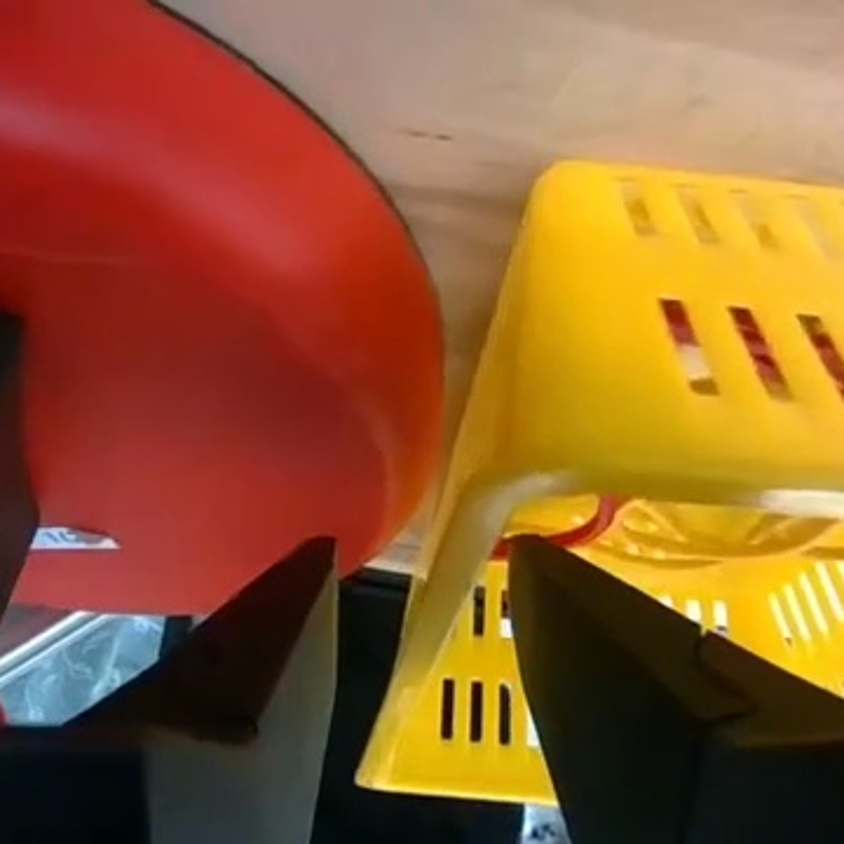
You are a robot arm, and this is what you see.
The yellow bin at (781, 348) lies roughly 5.5 centimeters from the fingertips.
